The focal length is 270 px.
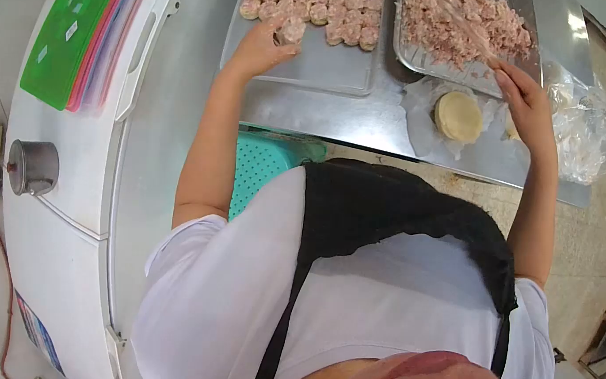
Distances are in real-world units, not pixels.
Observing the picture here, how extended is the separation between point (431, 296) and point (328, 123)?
38.6 centimetres

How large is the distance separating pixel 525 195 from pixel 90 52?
0.75 metres

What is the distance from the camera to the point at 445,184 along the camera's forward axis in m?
1.28

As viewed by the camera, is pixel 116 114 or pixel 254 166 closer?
pixel 116 114

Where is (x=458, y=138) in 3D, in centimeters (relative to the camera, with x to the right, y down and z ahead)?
(28.8, -8.9, 43.6)

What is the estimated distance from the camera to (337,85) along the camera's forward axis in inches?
19.32

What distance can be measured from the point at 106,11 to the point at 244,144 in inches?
20.91

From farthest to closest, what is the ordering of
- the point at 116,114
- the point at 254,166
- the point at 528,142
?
the point at 254,166 > the point at 116,114 > the point at 528,142

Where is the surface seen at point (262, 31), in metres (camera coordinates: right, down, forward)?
(-0.057, -0.222, 0.335)

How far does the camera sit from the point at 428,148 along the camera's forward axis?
476 millimetres

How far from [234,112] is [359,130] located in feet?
0.81

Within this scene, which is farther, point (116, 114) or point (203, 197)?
point (116, 114)

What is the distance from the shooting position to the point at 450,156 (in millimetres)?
474

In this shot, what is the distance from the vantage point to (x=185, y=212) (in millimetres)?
343

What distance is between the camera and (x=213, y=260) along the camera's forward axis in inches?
8.05

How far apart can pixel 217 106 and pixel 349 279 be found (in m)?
0.28

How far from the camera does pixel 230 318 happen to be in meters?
0.17

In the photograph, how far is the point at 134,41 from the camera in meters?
0.40

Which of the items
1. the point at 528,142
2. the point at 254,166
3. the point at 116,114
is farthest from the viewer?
the point at 254,166

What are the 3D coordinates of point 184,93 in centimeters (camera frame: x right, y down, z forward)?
(-29.9, -23.8, 60.9)

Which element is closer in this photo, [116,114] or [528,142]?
[528,142]

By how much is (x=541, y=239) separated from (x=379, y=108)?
0.37 m

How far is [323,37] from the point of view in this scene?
18.68 inches
